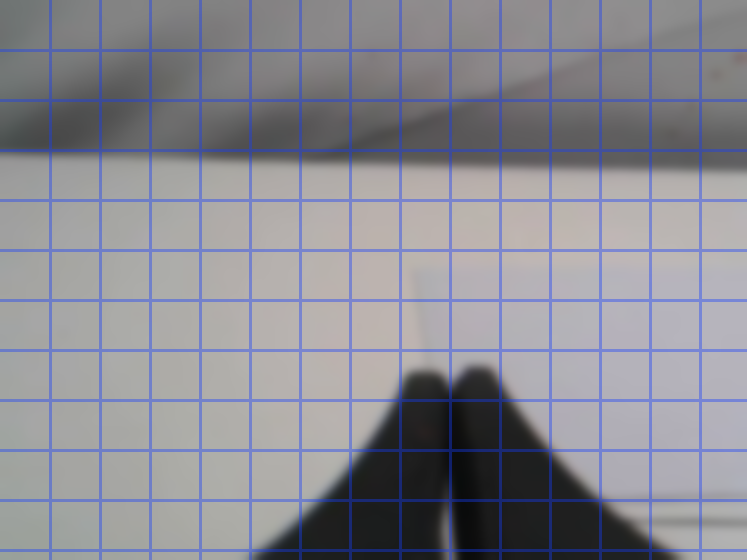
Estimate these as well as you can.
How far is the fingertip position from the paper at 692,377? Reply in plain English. The distance separating the paper at 692,377 from the fingertips is 14.8 inches.
